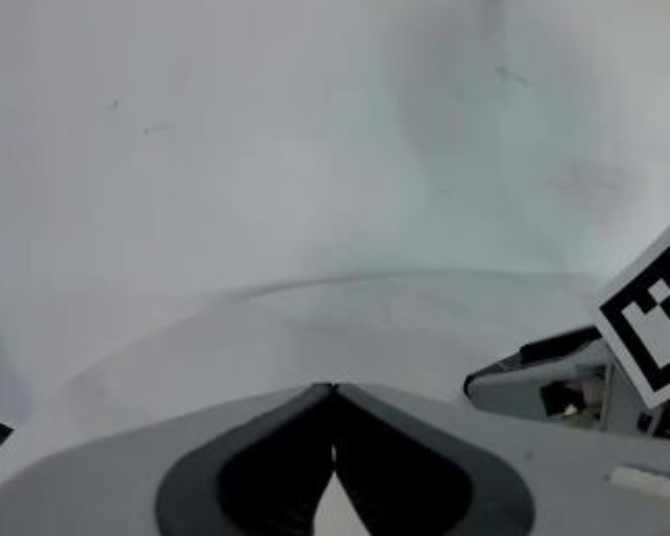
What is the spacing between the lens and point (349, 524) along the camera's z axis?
0.476 feet

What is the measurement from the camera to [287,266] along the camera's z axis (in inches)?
18.79

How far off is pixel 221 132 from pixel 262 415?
0.412 metres

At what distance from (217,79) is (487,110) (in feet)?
1.301

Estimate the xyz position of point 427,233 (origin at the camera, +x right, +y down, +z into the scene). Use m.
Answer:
(0.145, -0.052, 0.470)

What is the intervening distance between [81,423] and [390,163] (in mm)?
445

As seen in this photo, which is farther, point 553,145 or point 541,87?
point 553,145

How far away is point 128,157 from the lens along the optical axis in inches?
15.70

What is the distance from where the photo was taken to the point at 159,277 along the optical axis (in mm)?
476

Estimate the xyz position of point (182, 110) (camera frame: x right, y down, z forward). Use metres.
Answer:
(-0.218, -0.222, 0.380)

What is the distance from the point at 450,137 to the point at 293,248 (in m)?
0.289

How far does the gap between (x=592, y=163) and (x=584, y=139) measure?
0.050 meters

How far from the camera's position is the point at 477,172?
0.437 m

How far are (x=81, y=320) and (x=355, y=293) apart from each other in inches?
20.95

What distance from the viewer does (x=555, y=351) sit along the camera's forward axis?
0.239 metres

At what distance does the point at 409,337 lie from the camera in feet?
1.038

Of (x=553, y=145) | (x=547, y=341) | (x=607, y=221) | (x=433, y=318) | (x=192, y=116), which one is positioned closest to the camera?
(x=547, y=341)

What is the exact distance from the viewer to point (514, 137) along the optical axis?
0.418m

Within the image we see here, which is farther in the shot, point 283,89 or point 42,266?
point 42,266

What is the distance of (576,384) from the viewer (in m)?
0.163

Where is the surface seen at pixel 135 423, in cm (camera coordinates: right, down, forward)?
(-13.4, 10.8, 18.0)

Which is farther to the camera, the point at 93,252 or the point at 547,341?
the point at 93,252

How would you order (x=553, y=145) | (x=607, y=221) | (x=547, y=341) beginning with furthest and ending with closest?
(x=607, y=221)
(x=553, y=145)
(x=547, y=341)
